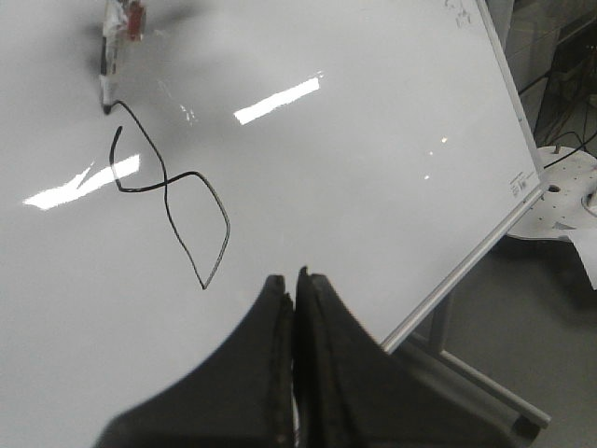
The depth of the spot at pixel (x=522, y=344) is 1402 mm.
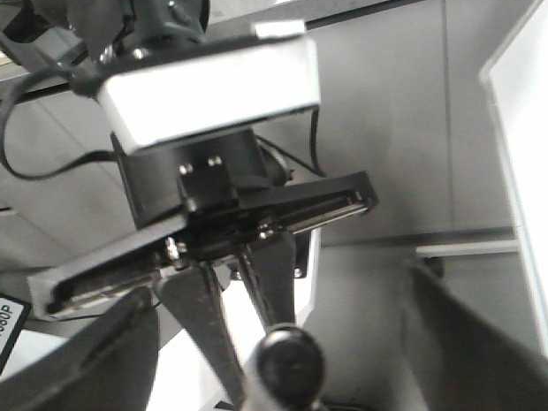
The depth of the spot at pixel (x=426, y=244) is 1191 mm.
